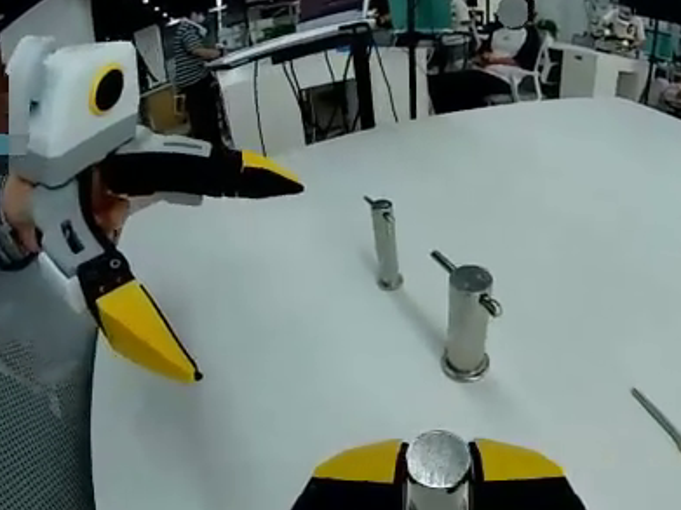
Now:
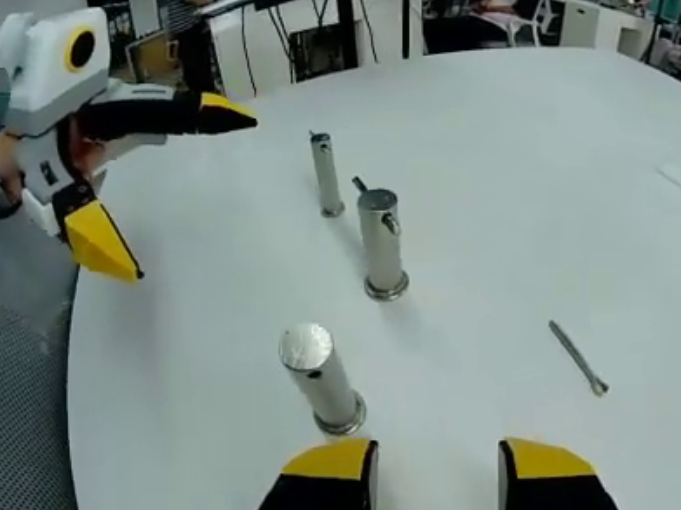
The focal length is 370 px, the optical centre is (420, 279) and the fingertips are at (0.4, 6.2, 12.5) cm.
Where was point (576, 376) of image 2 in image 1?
[662, 439]
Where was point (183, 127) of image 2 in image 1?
[221, 189]
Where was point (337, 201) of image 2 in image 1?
[395, 272]
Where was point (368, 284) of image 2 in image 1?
[447, 364]
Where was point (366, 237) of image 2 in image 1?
[453, 318]
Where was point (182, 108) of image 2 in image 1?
[220, 167]
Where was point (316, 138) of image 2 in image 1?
[376, 205]
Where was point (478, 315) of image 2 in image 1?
[563, 389]
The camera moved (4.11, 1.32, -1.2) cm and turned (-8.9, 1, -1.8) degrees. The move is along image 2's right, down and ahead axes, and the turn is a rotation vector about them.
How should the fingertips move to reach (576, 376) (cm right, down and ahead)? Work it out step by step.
Match in image 1: (662, 439)
Lens distortion: too large to triangulate
Estimated depth ≈ 18.2 cm
Right of the camera ≈ 8.4 cm
Down from the camera ≈ 5.2 cm
Offset = (right, down, depth) − fingertips = (8.4, 5.2, 18.2) − (0.4, 6.2, 12.5) = (8.0, -1.0, 5.7) cm
Between the fingers? no
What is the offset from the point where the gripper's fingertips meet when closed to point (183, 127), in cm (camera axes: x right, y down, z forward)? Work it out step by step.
Match in image 1: (221, 189)
Lens distortion: too large to triangulate
Estimated depth ≈ 20.7 cm
Right of the camera ≈ -16.8 cm
Down from the camera ≈ -10.8 cm
Offset = (right, down, depth) − fingertips = (-16.8, -10.8, 20.7) − (0.4, 6.2, 12.5) = (-17.2, -17.0, 8.2) cm
Between the fingers? no
